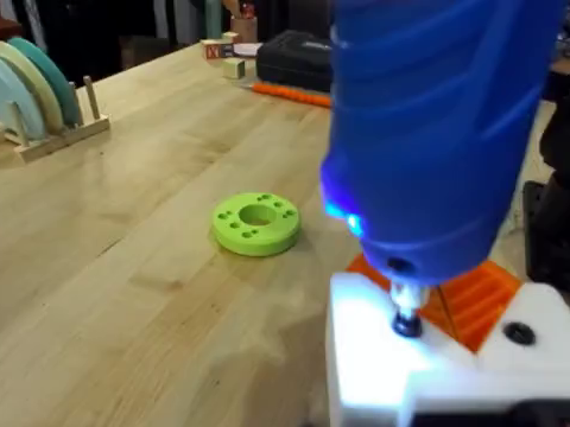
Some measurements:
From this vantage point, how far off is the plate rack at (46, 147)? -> Somewhere near 21.9 inches.
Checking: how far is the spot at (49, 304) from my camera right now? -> About 14.2 inches.
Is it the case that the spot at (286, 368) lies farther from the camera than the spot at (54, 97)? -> no
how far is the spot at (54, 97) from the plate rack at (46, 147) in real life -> ~2.5 inches
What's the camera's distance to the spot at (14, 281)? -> It's 15.0 inches away.
